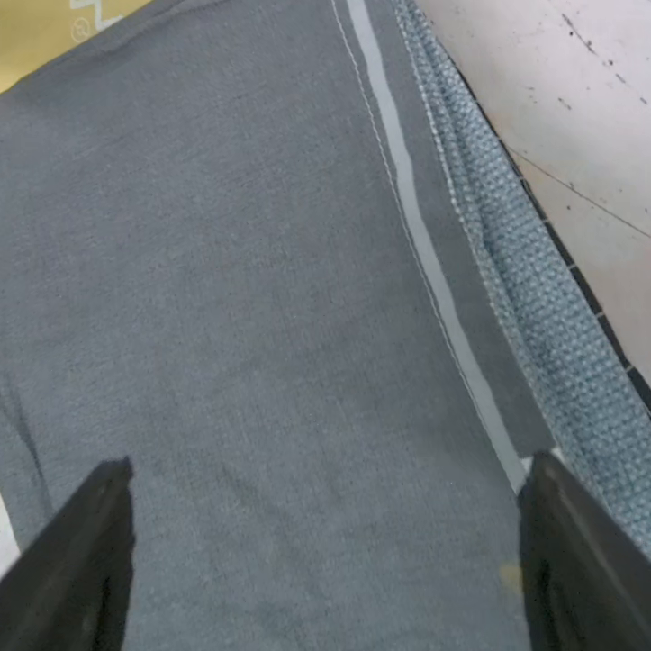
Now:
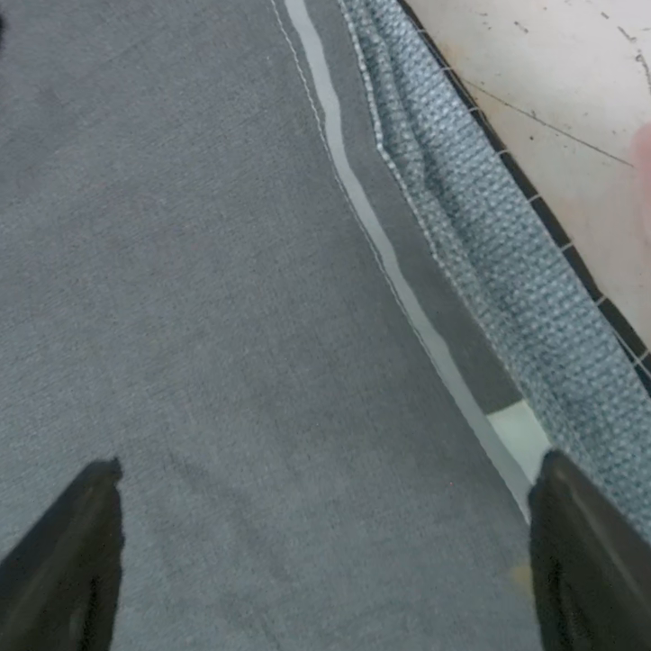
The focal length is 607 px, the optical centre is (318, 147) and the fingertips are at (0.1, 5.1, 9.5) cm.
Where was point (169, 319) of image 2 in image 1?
[229, 345]
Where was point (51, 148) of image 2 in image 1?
[147, 176]
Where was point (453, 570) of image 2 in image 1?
[476, 603]
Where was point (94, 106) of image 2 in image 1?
[192, 144]
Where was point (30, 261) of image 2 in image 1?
[110, 276]
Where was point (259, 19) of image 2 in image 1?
[344, 85]
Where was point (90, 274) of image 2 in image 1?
[162, 295]
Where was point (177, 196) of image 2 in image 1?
[248, 233]
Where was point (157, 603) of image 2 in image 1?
[201, 604]
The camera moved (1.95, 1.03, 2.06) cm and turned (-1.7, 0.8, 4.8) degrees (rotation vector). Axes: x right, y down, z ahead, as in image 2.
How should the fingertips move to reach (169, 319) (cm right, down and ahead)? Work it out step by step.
Match in image 1: (229, 345)
Lens distortion: small
With the camera's turn undone = (229, 345) rotated by (1.7, -0.8, -4.8) degrees = (237, 333)
Disparity in x = 237 - 169 = 68 px
Pixels from centre = 237 - 318 = -81 px
Depth = (focal length · move right - pixels from centre · move ahead) / disparity = (607 · 1.95 - (-81) · 2.06) / 68 = (1183.65 - (-166.86)) / 68 = 1350.51 / 68 = 19.9 cm
Right of the camera ≈ -4.9 cm
Down from the camera ≈ 5.3 cm
Offset = (right, down, depth) - fingertips = (-4.9, 5.3, 19.9) - (0.1, 5.1, 9.5) = (-5.0, 0.2, 10.4) cm
Between the fingers? no
